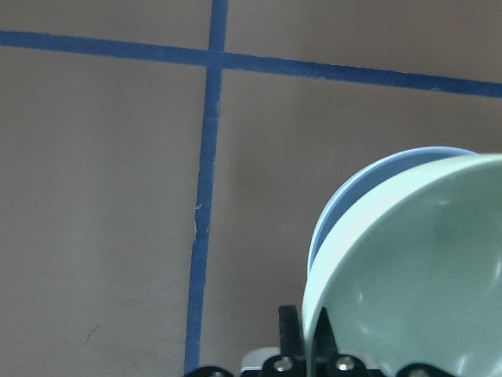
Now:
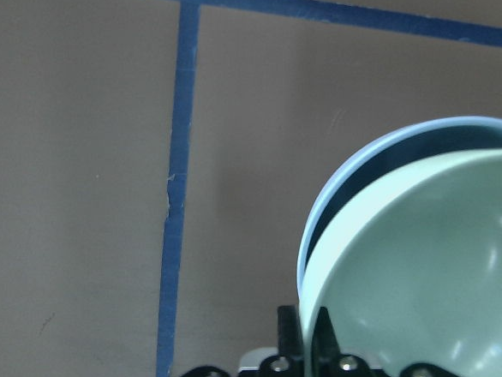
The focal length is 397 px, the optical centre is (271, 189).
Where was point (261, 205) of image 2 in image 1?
[273, 228]
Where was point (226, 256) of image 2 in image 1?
[244, 273]
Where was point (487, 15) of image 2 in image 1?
[453, 70]
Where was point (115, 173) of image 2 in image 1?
[152, 204]
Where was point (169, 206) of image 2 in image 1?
[196, 230]
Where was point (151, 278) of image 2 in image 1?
[180, 293]
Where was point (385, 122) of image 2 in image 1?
[374, 158]
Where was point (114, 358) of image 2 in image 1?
[148, 364]
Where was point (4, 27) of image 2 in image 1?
[66, 90]
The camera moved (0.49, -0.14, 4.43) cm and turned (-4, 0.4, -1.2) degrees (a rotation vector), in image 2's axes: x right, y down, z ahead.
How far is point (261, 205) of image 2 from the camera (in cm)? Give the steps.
In image 1: (273, 228)
Lens distortion: small
With the camera's turn undone = (273, 228) rotated by (4, -0.4, 1.2) degrees = (270, 200)
Shift in x = 270 − 261 = 9 px, too small to triangulate
Depth by eye ≈ 22.1 cm
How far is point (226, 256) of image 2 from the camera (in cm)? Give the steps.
In image 1: (244, 273)
Lens distortion: small
With the camera's turn undone = (244, 273) rotated by (4, -0.4, 1.2) degrees = (240, 244)
Shift in x = 240 − 226 = 14 px
Pixels from centre = 240 − 271 = -31 px
Depth = (focal length × move right − pixels from centre × move ahead) ÷ shift = (397 × 0.49 − (-31) × 4.43) ÷ 14 = (194.53 − (-137.33)) ÷ 14 = 331.86 ÷ 14 = 23.7 cm
